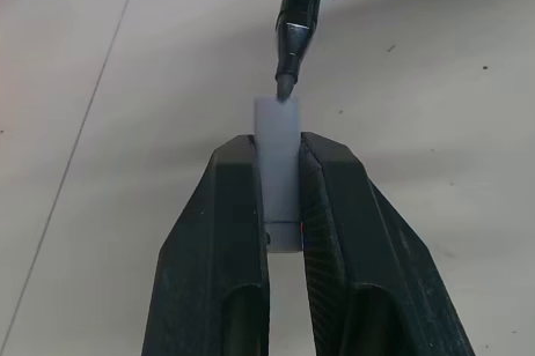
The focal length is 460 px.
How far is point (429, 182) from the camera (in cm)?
17.2
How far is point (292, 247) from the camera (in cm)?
8.6
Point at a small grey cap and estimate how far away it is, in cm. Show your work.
Position in the image: (277, 130)
Edges: (276, 99), (278, 252)
Apparent size = sqrt((278 - 276)^2 + (252 - 99)^2) = 153 px
True size: about 3.0 cm
Depth = focal length * true size / apparent size = 460 * 3.0 / 153 = 9.0 cm
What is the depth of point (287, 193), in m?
0.088
